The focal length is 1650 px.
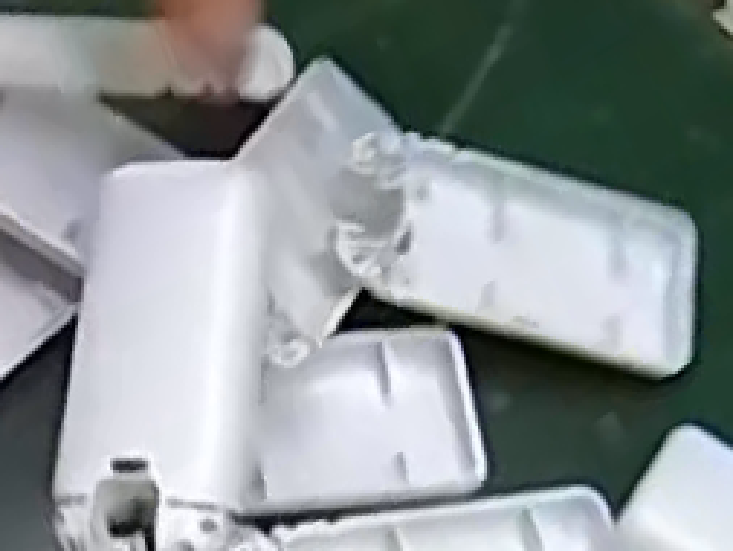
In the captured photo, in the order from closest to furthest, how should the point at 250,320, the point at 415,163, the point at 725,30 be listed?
1. the point at 250,320
2. the point at 415,163
3. the point at 725,30

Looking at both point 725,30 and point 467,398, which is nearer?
point 467,398

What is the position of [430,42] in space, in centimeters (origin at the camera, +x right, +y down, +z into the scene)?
(1.9, -6.9, 49.0)

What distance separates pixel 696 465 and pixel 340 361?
9.0 cm

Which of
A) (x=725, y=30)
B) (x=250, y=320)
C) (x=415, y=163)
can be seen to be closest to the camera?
(x=250, y=320)

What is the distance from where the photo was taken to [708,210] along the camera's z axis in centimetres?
45.5

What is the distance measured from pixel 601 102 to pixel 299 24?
93mm

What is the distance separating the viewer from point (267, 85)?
413 mm

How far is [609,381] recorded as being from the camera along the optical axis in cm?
41.5

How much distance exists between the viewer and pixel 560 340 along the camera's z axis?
411mm

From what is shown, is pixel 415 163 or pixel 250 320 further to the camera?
pixel 415 163

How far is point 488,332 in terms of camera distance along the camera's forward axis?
0.412 metres

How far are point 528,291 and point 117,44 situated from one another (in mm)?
122

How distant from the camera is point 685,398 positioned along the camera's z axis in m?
0.418

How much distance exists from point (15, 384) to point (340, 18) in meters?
0.157

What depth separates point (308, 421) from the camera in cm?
41.8

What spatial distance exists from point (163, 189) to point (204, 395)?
0.051 m

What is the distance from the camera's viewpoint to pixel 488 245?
42.6 cm

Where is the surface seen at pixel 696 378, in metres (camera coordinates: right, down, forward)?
(0.083, 0.026, 0.422)

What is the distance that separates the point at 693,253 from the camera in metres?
0.433

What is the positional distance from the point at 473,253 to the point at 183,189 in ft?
0.274

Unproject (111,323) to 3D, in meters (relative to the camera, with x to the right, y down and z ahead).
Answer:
(-0.058, 0.011, 0.377)
